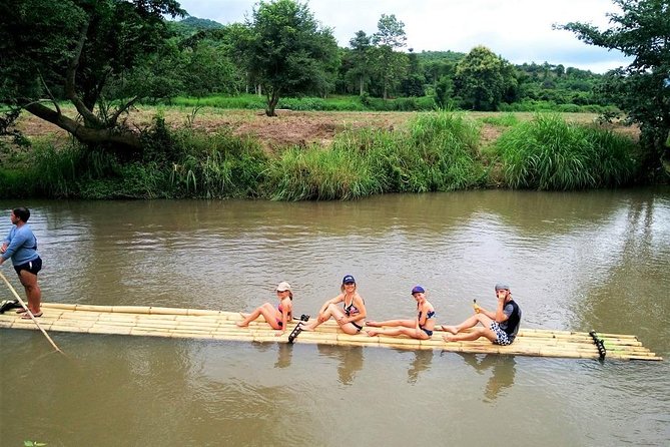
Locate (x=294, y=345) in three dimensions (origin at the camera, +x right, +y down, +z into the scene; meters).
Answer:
(-0.49, 1.50, 6.89)

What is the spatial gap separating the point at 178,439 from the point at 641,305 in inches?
269

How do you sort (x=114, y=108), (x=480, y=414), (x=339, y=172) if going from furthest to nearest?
(x=114, y=108) → (x=339, y=172) → (x=480, y=414)

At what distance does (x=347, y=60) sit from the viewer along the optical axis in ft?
180

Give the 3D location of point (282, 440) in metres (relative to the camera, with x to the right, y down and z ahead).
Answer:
(-0.48, 1.98, 5.12)

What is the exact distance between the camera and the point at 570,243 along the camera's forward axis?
11609 mm

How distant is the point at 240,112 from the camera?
27281 mm

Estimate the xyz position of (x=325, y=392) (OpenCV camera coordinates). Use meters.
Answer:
(-0.10, 1.78, 5.89)

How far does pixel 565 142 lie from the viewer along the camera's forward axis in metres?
17.5

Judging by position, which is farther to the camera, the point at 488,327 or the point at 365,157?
the point at 365,157

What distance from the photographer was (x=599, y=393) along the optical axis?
230 inches

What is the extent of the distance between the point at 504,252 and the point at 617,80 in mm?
10024

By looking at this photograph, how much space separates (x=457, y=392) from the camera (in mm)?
5910

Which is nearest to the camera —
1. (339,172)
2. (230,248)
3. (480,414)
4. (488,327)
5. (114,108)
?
(480,414)

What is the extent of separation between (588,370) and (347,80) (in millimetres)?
50333

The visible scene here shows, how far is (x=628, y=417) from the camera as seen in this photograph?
5.45 m

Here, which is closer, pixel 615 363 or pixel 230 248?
pixel 615 363

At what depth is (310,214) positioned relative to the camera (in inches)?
556

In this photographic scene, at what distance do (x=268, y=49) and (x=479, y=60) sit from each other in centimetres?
2516

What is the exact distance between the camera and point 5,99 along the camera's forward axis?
513 inches

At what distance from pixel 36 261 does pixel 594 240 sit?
10431 mm

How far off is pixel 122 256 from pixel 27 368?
438 centimetres

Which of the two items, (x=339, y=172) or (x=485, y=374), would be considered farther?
(x=339, y=172)
